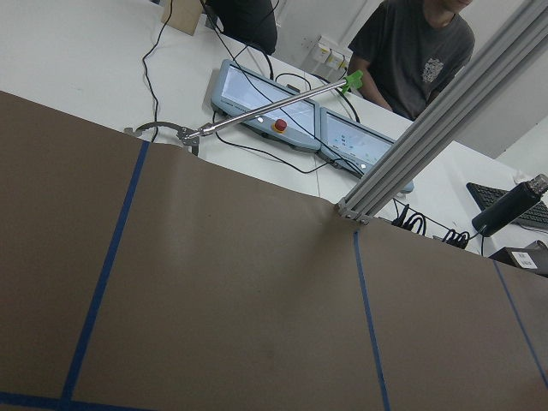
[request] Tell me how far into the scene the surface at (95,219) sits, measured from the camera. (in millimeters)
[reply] I'd estimate 516 millimeters.
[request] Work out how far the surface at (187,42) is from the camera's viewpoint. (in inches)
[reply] Roughly 42.7 inches from the viewpoint.
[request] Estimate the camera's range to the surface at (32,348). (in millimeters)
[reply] About 396 millimeters.
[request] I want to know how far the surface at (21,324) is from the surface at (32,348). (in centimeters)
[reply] Roughly 2.9 centimeters.
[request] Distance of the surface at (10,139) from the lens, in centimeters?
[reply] 53.2 centimeters, roughly.
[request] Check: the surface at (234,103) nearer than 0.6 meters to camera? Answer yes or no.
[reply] No
